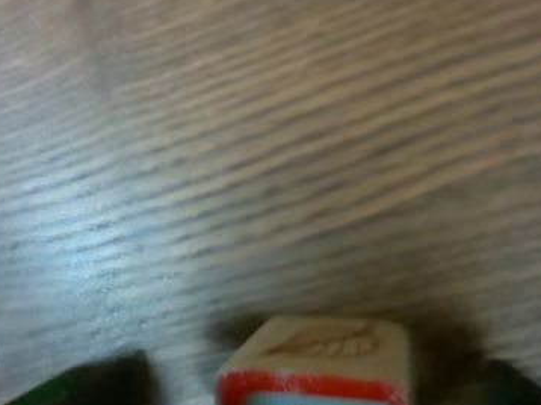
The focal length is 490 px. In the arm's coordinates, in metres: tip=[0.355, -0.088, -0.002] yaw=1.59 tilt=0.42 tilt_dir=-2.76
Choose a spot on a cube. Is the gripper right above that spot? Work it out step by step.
Cube: pixel (313, 380)
Going straight down, the gripper lands at: (313, 382)
Gap right in the image ≈ 0.003 m
Gap up in the image ≈ 0.009 m
Image right, in the arm's axes = (cos(yaw), sin(yaw)) = (cos(1.59), sin(1.59)) = (-0.019, 1.000)
Image up, in the arm's axes = (-sin(yaw), cos(yaw)) = (-1.000, -0.019)
Move = gap right * image right + gap up * image up = 0.003 * (-0.019, 1.000) + 0.009 * (-1.000, -0.019) = (-0.009, 0.003) m
Target = tip + move = (0.355, -0.088) + (-0.009, 0.003) = (0.346, -0.085) m
Distance to move = sqrt((-0.009)^2 + 0.003^2) = 0.009 m
Lined up (within 0.02 m)? 0.009 < 0.02, so yes
